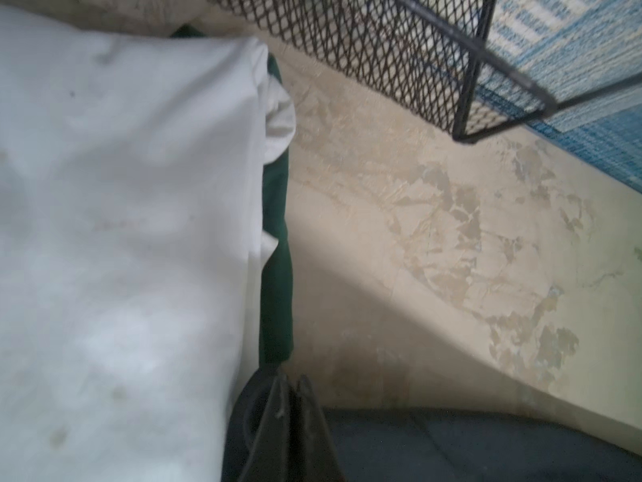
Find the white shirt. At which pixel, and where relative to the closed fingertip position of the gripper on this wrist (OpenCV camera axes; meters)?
[88,229], offset (-0.086, -0.053, 0.008)

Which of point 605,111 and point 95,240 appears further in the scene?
point 605,111

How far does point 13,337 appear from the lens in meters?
0.093

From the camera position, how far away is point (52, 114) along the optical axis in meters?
0.097

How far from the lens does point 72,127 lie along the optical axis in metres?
0.100

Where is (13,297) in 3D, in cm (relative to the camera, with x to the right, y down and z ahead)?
(-12.1, 2.1, 9.3)

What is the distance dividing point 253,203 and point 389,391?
0.592 ft

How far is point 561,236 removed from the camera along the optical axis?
31.9cm

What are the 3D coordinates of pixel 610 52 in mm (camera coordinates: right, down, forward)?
(237, -146, 247)

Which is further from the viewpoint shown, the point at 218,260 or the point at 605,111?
the point at 605,111

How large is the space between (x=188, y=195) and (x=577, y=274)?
401mm

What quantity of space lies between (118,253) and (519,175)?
0.350 meters

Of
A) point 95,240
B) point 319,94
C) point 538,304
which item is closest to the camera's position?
point 95,240

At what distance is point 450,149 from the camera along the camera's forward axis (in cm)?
25.8

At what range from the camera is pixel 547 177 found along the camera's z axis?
0.314 m

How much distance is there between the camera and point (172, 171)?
0.115 m

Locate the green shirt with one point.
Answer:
(275,271)

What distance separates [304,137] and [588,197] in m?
0.347

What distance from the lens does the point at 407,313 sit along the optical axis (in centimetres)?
23.3
